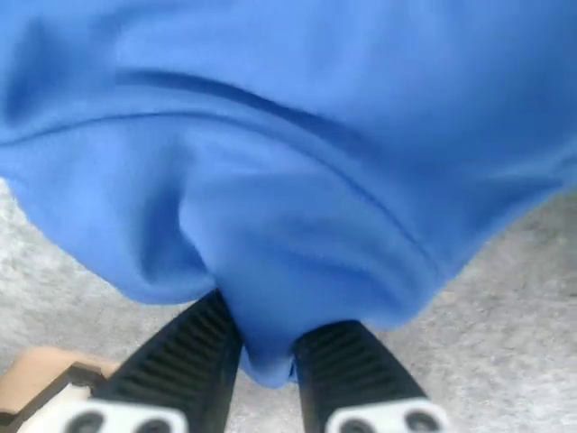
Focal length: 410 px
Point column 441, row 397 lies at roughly 17.3 cm from the camera.
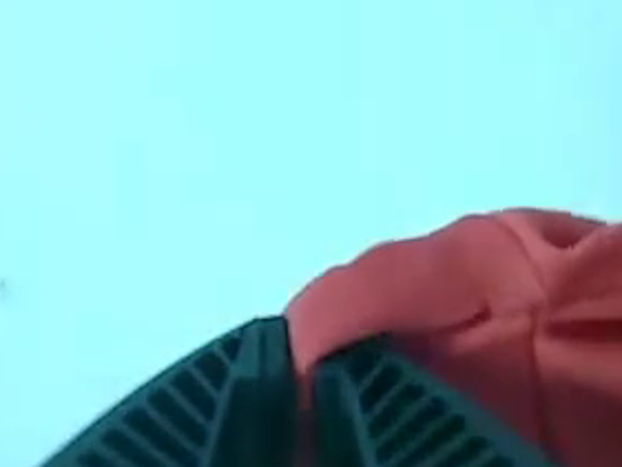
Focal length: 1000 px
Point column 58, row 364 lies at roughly 63.7 cm from the camera.
